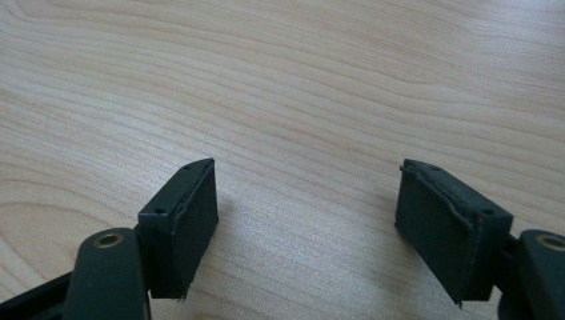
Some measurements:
Prompt: Could you estimate how far the spot at pixel 248,176 is from the camera? Tell me briefly.
Response: It's roughly 11.4 cm from the lens.

Prompt: The spot at pixel 359,34 further away than the spot at pixel 27,162?
Response: yes

Prompt: Checking: how far is the spot at pixel 411,94 from the spot at pixel 408,87? Tell me briefly.
Response: Close to 0.4 cm.

Prompt: Next: the spot at pixel 208,183 or the spot at pixel 411,94, which is closer to the camera? Tell me briefly.
Response: The spot at pixel 208,183 is the nearer one.

Prompt: the depth at the spot at pixel 459,232? Tell me briefly.
Response: Somewhere near 6.3 cm.

Prompt: Does the gap between the lens and the spot at pixel 408,87 exceed 9 cm?
Response: yes

